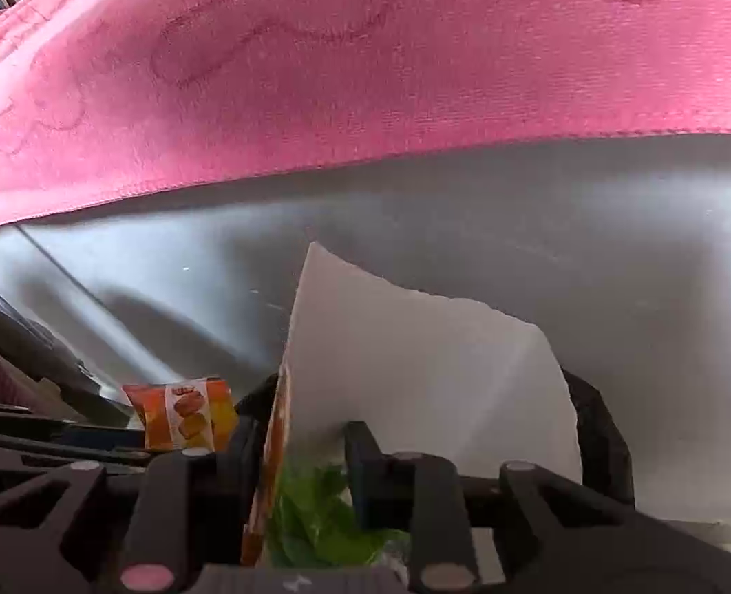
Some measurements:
What depth does the camera see pixel [705, 467] at, in cm? ~34.7 cm
Which object, pixel [670, 100] or pixel [590, 500], has more distance to the camera? pixel [670, 100]
Estimate the true distance between pixel [705, 467] and pixel [670, 100]. In cm, please. ~37.6 cm
nearer the camera? pixel [637, 250] or pixel [627, 385] pixel [637, 250]
